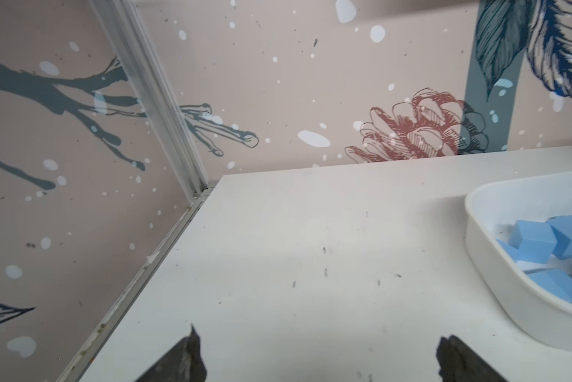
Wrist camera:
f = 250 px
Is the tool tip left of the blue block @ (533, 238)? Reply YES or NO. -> YES
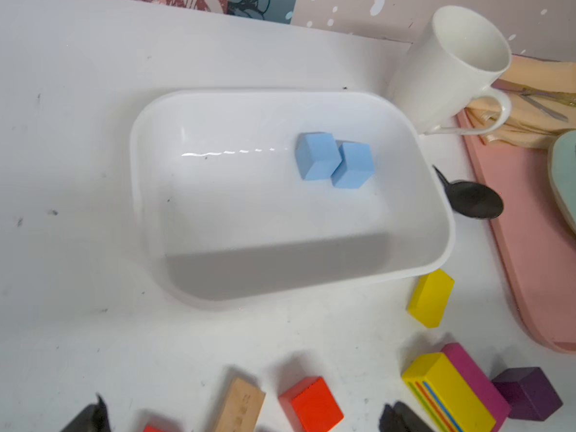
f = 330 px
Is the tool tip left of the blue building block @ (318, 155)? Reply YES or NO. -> YES
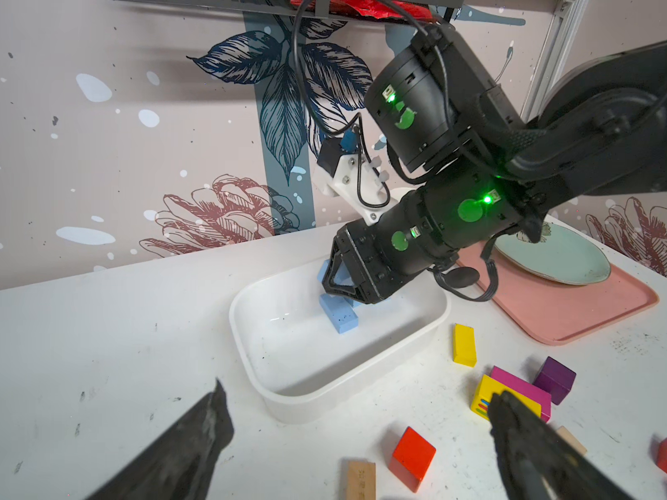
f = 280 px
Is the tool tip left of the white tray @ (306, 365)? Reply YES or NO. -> NO
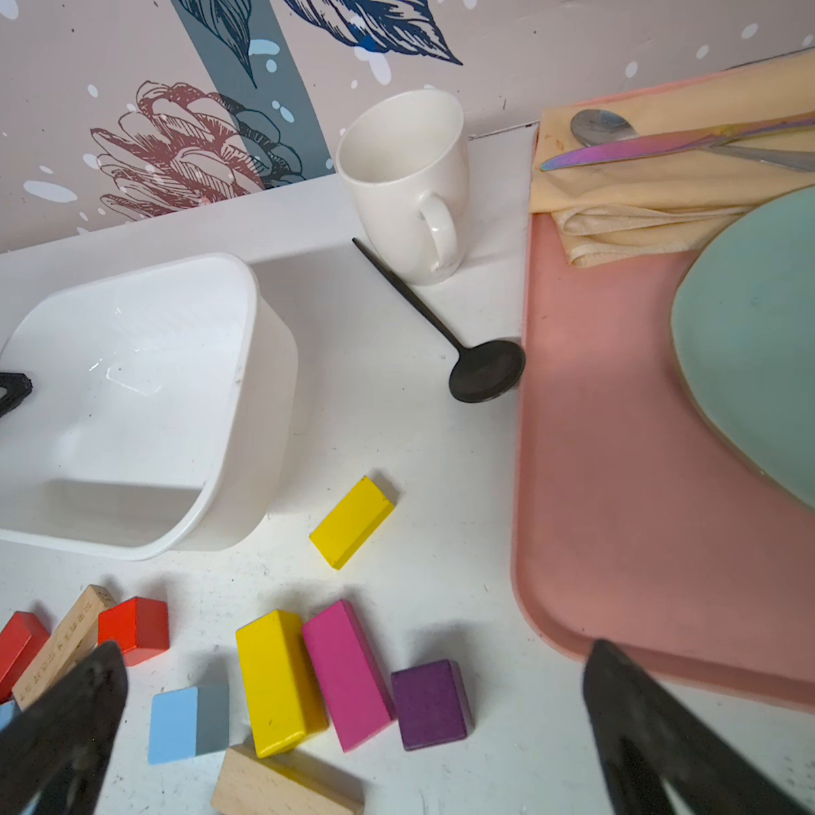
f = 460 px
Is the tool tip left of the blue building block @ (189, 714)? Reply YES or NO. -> NO
